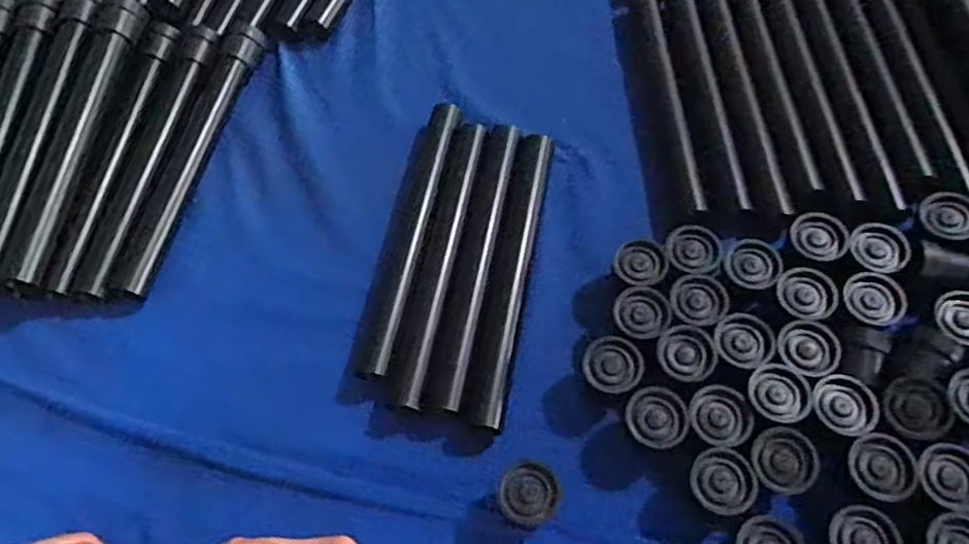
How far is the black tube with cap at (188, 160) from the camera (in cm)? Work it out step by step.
Opposite edges: (253, 25), (121, 294)
True span ~ 23.5 cm
Span in pixels = sqrt((253 - 121)**2 + (294 - 25)**2) = 300 px
Focal length ~ 650 px
Distance from the camera = focal length * true span / span in pixels = 650 * 23.5 / 300 = 50.9 cm
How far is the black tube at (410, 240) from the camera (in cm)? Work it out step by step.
Opposite edges: (445, 102), (365, 376)
True span ~ 20.3 cm
Span in pixels = sqrt((445 - 365)**2 + (376 - 102)**2) = 285 px
Distance from the camera = focal length * true span / span in pixels = 650 * 20.3 / 285 = 46.3 cm
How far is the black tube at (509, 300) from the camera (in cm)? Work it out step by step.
Opposite edges: (535, 133), (479, 426)
True span ~ 20.5 cm
Span in pixels = sqrt((535 - 479)**2 + (426 - 133)**2) = 298 px
Distance from the camera = focal length * true span / span in pixels = 650 * 20.5 / 298 = 44.7 cm
